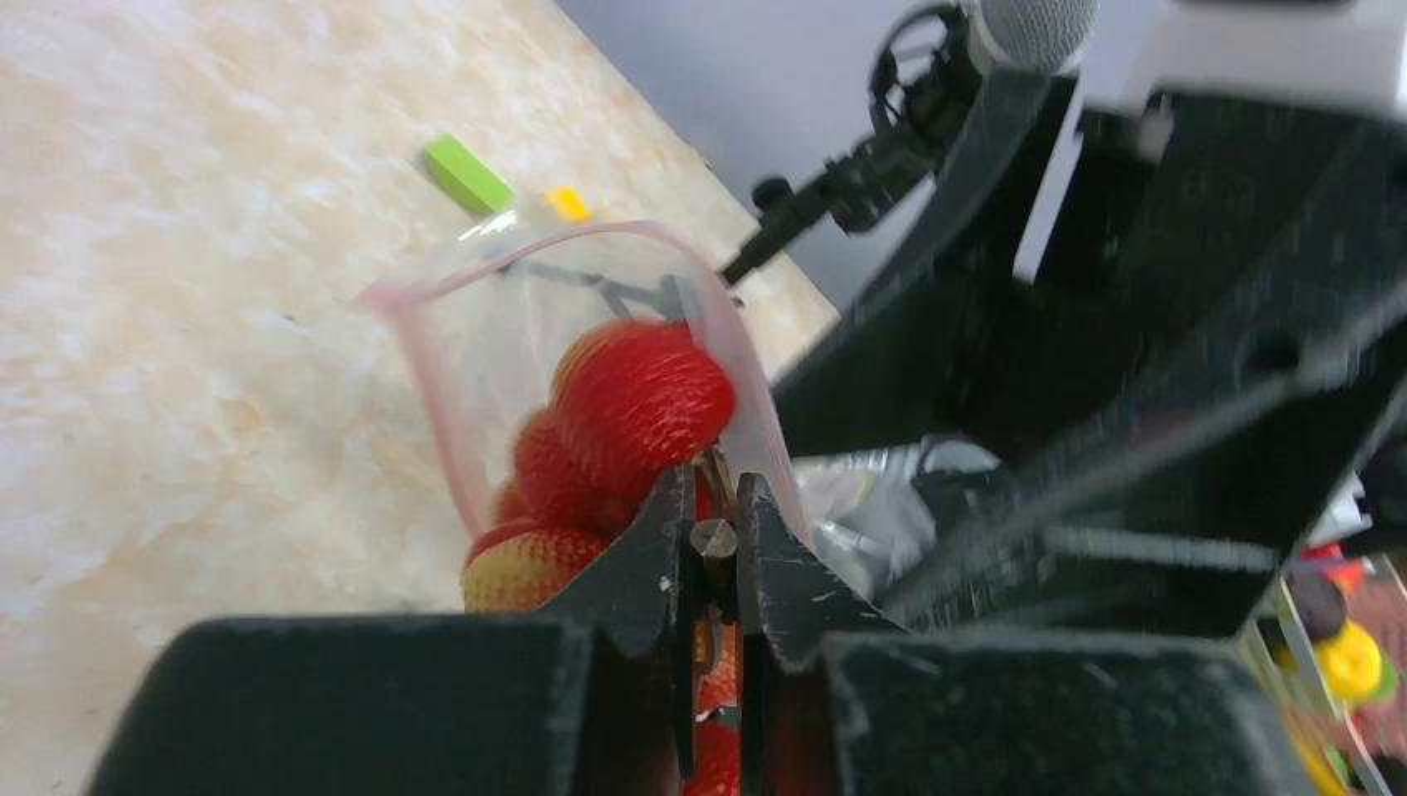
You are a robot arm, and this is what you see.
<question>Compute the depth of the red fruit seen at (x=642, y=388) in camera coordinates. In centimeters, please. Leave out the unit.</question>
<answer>15.5</answer>
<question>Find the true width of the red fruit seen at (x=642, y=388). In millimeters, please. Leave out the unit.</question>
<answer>37</answer>
